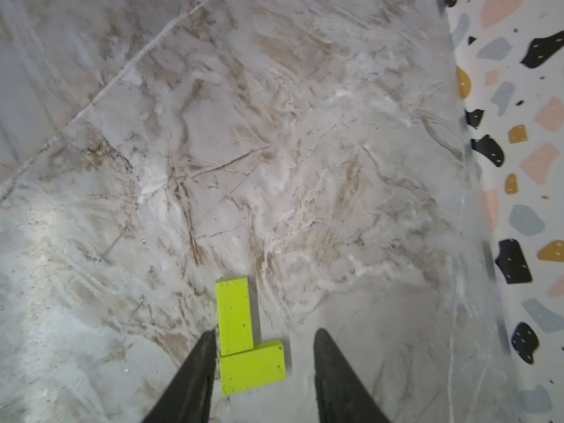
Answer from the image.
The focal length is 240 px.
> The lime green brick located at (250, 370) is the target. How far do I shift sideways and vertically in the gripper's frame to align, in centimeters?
1.5 centimeters left / 13.5 centimeters down
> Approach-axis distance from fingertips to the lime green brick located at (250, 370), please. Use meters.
0.072 meters
